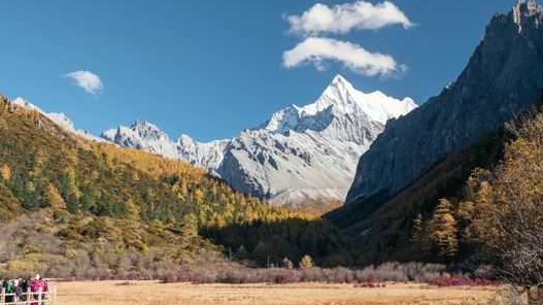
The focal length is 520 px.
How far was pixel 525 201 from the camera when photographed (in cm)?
2053

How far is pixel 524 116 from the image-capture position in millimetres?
39574

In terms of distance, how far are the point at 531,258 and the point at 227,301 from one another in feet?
190

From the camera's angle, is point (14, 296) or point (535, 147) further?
point (14, 296)

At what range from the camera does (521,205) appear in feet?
61.9

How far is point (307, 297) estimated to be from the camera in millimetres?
74897

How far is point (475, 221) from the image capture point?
32440mm

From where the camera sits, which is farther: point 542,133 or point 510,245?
point 542,133

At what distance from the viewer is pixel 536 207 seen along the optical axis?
2109cm

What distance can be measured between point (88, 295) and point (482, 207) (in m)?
63.2

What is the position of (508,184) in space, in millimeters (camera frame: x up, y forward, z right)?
(-1656, 26292, 12087)

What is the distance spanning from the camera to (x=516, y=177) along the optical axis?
91.1 ft

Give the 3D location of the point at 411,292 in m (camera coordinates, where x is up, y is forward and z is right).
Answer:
(-20.92, 77.35, 21.00)

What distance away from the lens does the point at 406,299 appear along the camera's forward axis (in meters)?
65.6

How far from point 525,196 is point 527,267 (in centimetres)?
573

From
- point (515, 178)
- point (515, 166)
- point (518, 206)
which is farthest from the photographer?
point (515, 166)

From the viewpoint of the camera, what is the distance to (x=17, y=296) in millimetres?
39829

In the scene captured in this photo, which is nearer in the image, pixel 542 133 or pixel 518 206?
pixel 518 206

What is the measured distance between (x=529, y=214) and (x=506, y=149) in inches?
701

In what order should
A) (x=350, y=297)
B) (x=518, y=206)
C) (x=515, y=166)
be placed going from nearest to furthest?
(x=518, y=206) → (x=515, y=166) → (x=350, y=297)

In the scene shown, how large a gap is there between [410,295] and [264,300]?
20.2 metres

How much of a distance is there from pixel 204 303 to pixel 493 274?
143 ft

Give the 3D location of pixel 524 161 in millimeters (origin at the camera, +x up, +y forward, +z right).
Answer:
(-536, 31490, 15486)
